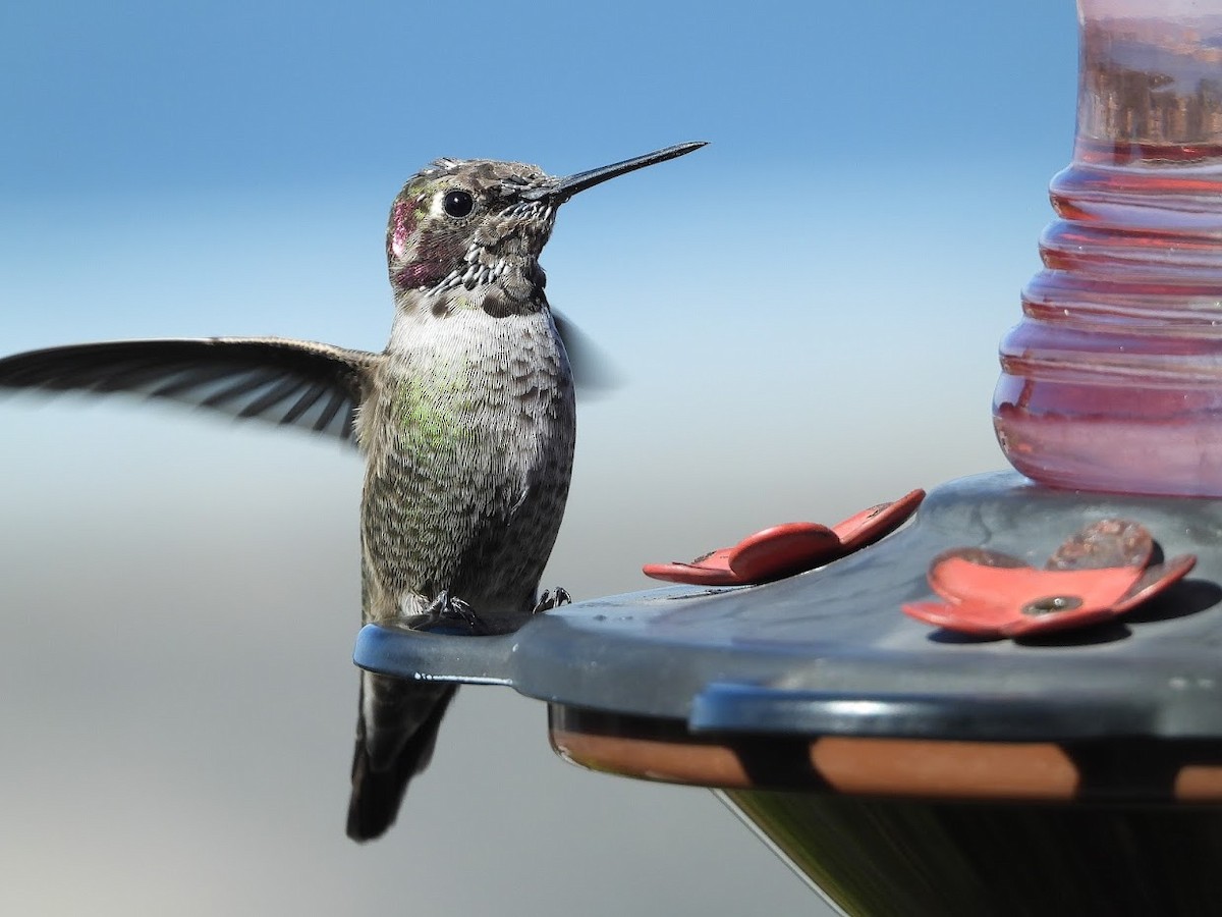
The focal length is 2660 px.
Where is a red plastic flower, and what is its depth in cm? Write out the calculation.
Pixel: (1050, 589)
Opposite edges: (903, 609), (1193, 557)
Size in pixels = sqrt((1193 - 903)**2 + (609 - 557)**2) = 295 px
True size ~ 2.9 cm
Distance = focal length * true size / size in pixels = 2660 * 2.9 / 295 = 26.1 cm
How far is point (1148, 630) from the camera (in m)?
0.257
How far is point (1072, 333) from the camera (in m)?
0.291
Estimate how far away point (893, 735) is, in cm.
24.7
